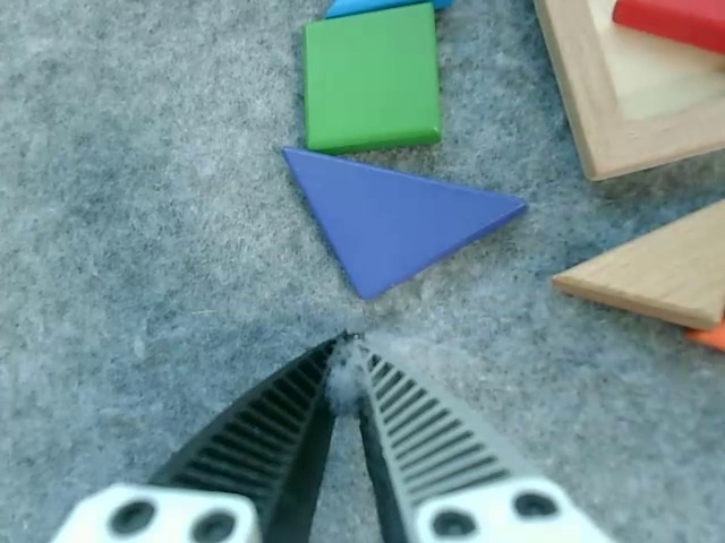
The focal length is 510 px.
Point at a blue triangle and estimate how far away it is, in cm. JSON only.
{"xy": [391, 223], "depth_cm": 12.7}
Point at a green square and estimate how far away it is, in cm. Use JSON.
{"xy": [370, 62], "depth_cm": 13.1}
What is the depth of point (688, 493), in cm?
11.7
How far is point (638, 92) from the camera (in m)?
0.12
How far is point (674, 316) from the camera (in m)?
0.11
